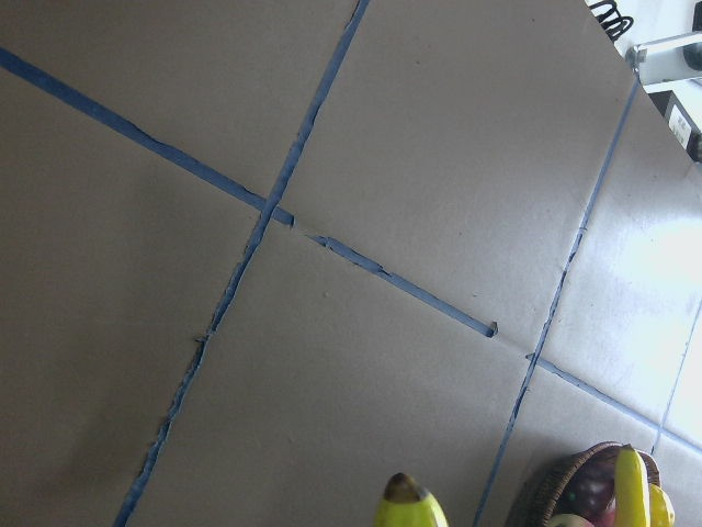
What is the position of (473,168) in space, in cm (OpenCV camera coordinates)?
(12.3, -9.9, 51.6)

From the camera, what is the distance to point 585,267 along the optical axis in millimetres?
653

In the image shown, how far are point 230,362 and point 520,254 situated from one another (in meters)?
0.350

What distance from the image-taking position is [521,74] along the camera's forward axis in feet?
1.779

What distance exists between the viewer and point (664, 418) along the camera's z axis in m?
0.842

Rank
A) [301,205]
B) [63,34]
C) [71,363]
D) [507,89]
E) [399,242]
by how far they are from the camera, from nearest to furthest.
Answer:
[63,34] < [71,363] < [301,205] < [399,242] < [507,89]

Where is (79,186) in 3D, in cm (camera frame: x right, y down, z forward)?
(-17.0, -5.0, 31.8)

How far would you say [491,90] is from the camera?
0.519m

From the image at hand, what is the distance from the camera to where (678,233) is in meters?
0.796

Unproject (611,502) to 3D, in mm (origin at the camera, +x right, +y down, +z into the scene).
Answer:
(323, 293, 632)

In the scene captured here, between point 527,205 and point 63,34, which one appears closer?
point 63,34

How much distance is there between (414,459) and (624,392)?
415 millimetres

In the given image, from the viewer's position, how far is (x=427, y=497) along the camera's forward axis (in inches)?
7.48

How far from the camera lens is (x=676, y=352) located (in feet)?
2.753

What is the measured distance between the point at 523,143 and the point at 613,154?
18.6cm

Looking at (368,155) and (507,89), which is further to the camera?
(507,89)

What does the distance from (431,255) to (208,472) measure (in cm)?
27.4

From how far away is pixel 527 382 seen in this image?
61.0cm

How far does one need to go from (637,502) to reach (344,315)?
1.499ft

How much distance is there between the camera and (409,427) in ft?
1.663

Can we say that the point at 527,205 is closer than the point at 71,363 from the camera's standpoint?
No

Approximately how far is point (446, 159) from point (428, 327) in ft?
0.542

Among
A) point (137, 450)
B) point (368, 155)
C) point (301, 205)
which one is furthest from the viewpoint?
point (368, 155)
